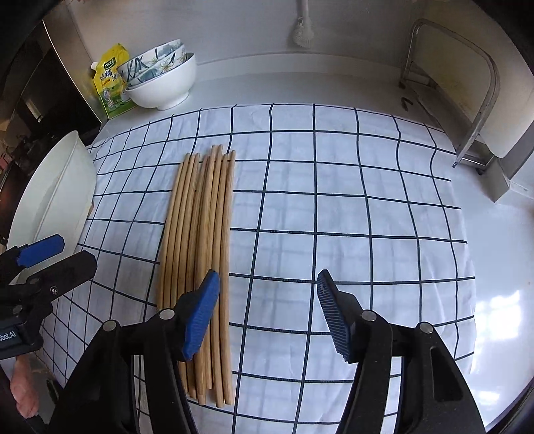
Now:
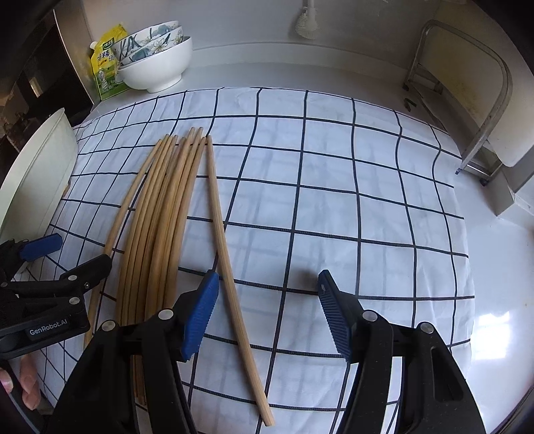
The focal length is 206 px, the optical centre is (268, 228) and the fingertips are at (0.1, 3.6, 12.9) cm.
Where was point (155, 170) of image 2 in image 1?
[184, 187]
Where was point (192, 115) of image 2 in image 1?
[210, 132]
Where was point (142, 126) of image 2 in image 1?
[161, 145]
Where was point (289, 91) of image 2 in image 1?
[298, 107]
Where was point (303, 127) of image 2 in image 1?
[314, 139]
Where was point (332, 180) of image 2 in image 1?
[344, 186]
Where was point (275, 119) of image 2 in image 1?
[288, 133]
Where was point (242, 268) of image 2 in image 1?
[276, 268]
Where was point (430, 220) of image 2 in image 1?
[430, 214]
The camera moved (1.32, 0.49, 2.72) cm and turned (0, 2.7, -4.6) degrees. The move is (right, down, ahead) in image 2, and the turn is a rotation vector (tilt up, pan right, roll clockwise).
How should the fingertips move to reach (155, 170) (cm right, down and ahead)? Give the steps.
In image 1: (184, 187)
Lens distortion: too large to triangulate
Depth by eye ≈ 16.5 cm
Right of the camera ≈ -10.5 cm
Down from the camera ≈ -5.4 cm
From the fingertips = (right, down, depth) - fingertips = (-10.5, -5.4, 16.5) - (0.1, 3.6, 12.9) = (-10.6, -9.0, 3.6) cm
Between the fingers? no
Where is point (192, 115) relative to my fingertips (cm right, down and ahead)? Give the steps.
In image 1: (210, 132)
Lens distortion: too large to triangulate
Depth by eye ≈ 19.4 cm
Right of the camera ≈ -8.5 cm
Down from the camera ≈ -12.7 cm
From the fingertips = (right, down, depth) - fingertips = (-8.5, -12.7, 19.4) - (0.1, 3.6, 12.9) = (-8.6, -16.3, 6.5) cm
Between the fingers? no
